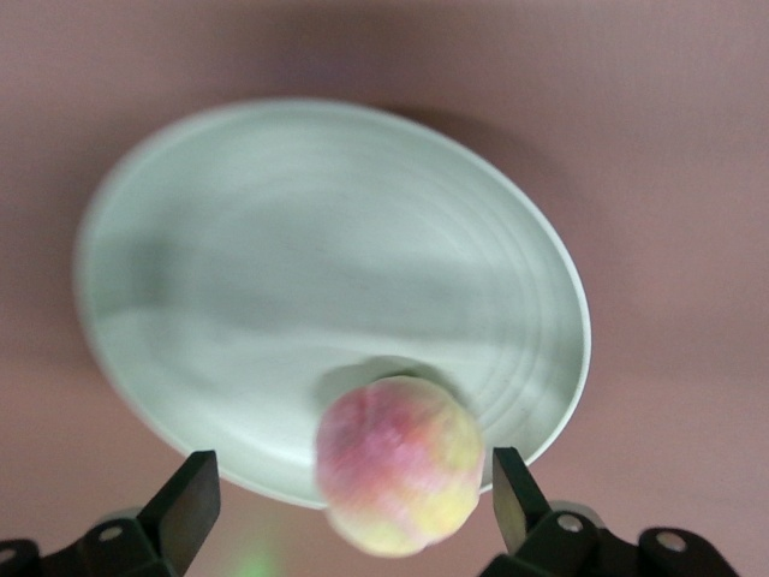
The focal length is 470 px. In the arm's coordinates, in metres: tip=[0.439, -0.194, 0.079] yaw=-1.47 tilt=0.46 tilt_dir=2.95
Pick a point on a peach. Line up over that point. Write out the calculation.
Peach: pixel (399, 468)
Spot straight below the gripper: (370, 396)
Offset right in the image ≈ 0.015 m
Offset up in the image ≈ -0.016 m
Image right, in the arm's axes = (cos(yaw), sin(yaw)) = (cos(-1.47), sin(-1.47)) = (0.101, -0.995)
Image up, in the arm's axes = (-sin(yaw), cos(yaw)) = (0.995, 0.101)
Move = offset right × image right + offset up × image up = 0.015 × (0.101, -0.995) + (-0.016) × (0.995, 0.101) = (-0.014, -0.017) m
Goal = tip + move = (0.439, -0.194) + (-0.014, -0.017) = (0.425, -0.211) m
Distance to move = √((-0.014)² + (-0.017)²) = 0.022 m
Already lined up (within 0.02 m)? 0.022 ≥ 0.02, so no
